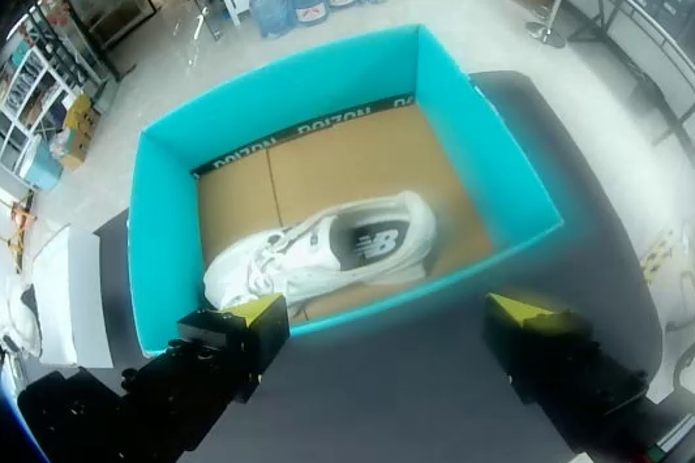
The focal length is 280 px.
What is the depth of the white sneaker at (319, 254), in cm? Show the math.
Real span ≈ 7.3 cm
Edge pixels: (311, 216), (327, 291)
Span in pixels = √((327 − 311)² + (291 − 216)²) = 77 px
Depth = focal length × real span / span in pixels = 280 × 7.3 / 77 = 26.5 cm
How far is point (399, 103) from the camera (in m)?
0.419
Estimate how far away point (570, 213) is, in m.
0.359
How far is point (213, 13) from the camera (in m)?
1.991
